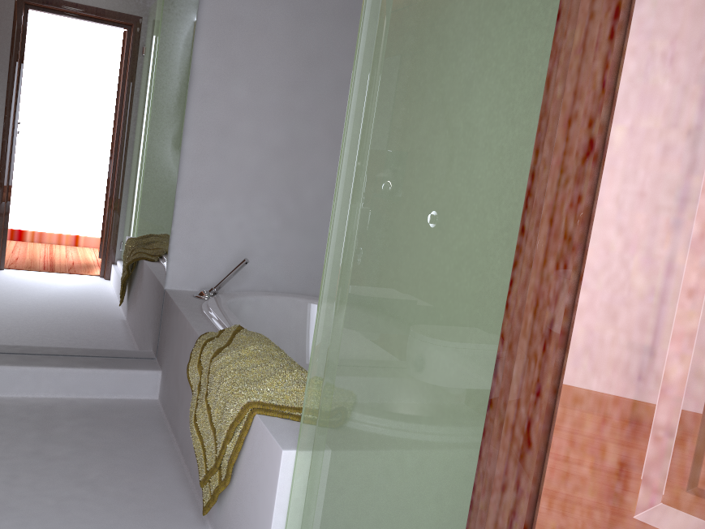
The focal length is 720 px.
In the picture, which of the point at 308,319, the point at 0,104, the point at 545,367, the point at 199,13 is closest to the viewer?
the point at 545,367

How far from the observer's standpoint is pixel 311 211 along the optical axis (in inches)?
135

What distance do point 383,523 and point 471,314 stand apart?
45cm

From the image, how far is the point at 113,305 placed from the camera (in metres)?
3.12

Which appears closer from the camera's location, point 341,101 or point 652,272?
point 652,272

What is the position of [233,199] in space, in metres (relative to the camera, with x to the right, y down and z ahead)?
(-0.55, -0.30, 3.27)

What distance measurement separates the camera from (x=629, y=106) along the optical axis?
0.64 m

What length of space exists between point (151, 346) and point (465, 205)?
240 cm

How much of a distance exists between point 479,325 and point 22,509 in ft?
5.31

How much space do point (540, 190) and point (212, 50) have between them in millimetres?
2597

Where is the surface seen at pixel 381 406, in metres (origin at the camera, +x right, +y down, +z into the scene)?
(0.05, 0.26, 1.33)

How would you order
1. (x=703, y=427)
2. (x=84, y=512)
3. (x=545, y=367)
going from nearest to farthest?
(x=703, y=427), (x=545, y=367), (x=84, y=512)

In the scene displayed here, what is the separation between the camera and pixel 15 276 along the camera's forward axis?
2943 millimetres

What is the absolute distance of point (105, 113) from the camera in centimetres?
297

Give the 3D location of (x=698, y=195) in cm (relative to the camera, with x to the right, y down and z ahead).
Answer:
(28, -6, 60)

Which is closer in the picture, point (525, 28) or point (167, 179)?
point (525, 28)

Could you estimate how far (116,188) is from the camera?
304cm

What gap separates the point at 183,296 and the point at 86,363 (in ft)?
1.62

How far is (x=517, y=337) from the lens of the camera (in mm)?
821

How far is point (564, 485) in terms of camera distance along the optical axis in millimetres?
675

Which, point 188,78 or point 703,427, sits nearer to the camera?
point 703,427

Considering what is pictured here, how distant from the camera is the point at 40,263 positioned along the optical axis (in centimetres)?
297

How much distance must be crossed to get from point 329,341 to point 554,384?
89cm
